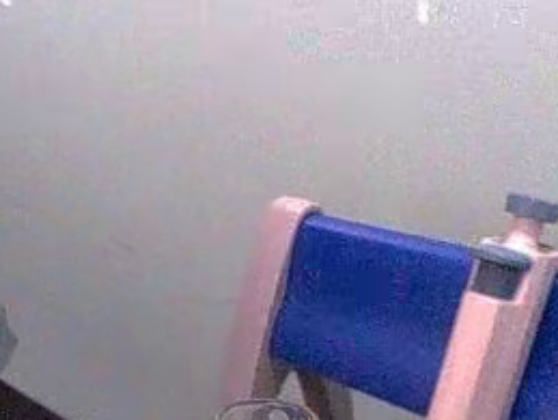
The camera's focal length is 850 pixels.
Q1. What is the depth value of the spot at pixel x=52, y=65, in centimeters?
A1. Maybe 71.8 cm.

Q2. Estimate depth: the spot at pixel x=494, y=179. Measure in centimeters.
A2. It's 44.9 cm away.

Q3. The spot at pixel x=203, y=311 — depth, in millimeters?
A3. It's 623 mm away.

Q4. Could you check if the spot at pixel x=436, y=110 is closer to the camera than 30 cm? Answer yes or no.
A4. No.

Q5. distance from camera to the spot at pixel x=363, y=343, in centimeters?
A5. The depth is 35.9 cm.

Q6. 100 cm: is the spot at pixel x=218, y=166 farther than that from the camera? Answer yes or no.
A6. No.

